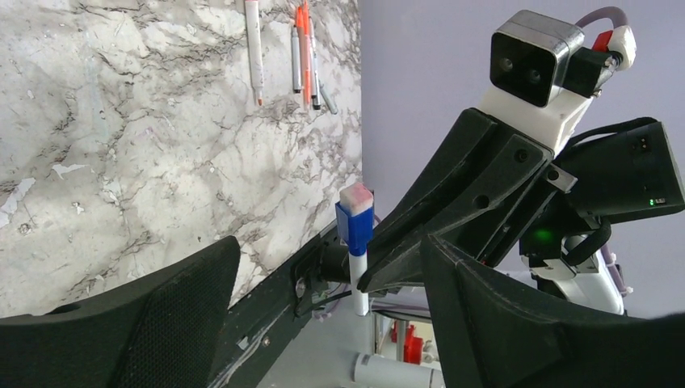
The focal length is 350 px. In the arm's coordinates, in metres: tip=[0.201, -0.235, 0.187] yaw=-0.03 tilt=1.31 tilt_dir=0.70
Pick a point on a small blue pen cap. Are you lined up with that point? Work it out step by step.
Small blue pen cap: pixel (355, 226)
Where the gripper would land, going straight down: (49, 212)
Gap right in the image ~ 0.007 m
Gap up in the image ~ 0.005 m, ignoring height (the point only appears below the landing spot because of the viewpoint)
Image right, in the arm's axes = (cos(yaw), sin(yaw)) = (cos(-0.03), sin(-0.03)) = (1.000, -0.030)
Image up, in the arm's axes = (-sin(yaw), cos(yaw)) = (0.030, 1.000)
Move = gap right * image right + gap up * image up = 0.007 * (1.000, -0.030) + 0.005 * (0.030, 1.000) = (0.007, 0.005) m
New position = tip + move = (0.201, -0.235) + (0.007, 0.005) = (0.208, -0.230) m
Length of the move = sqrt(0.007**2 + 0.005**2) = 0.009 m
Lined up (within 0.02 m)? 0.009 < 0.02, so yes
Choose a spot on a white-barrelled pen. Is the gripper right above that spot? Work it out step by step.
White-barrelled pen: pixel (255, 61)
Where the gripper would land, going straight down: (49, 212)
Gap right in the image ~ 0.208 m
Gap up in the image ~ 0.124 m
Image right, in the arm's axes = (cos(yaw), sin(yaw)) = (cos(-0.03), sin(-0.03)) = (1.000, -0.030)
Image up, in the arm's axes = (-sin(yaw), cos(yaw)) = (0.030, 1.000)
Move = gap right * image right + gap up * image up = 0.208 * (1.000, -0.030) + 0.124 * (0.030, 1.000) = (0.212, 0.118) m
New position = tip + move = (0.201, -0.235) + (0.212, 0.118) = (0.413, -0.117) m
Length of the move = sqrt(0.212**2 + 0.118**2) = 0.243 m
Lined up (within 0.02 m)? 0.243 >= 0.02, so no
